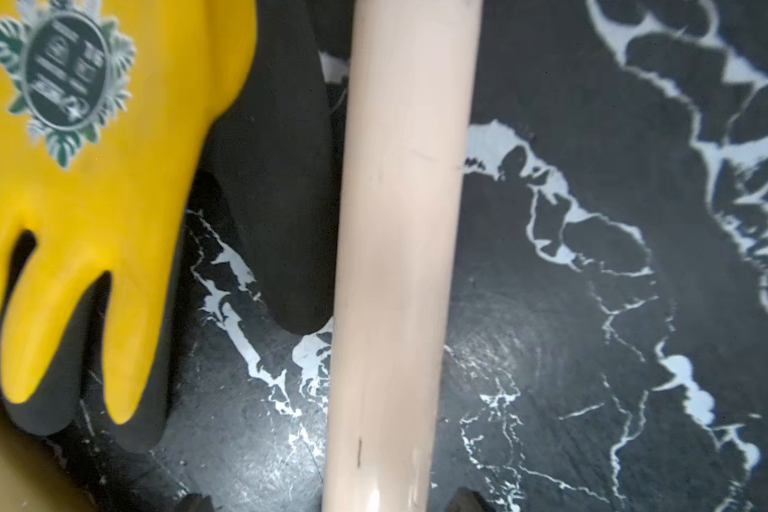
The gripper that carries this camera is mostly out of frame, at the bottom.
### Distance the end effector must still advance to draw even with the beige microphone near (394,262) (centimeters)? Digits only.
2.2

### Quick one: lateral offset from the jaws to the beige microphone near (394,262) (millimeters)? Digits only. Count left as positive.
-14

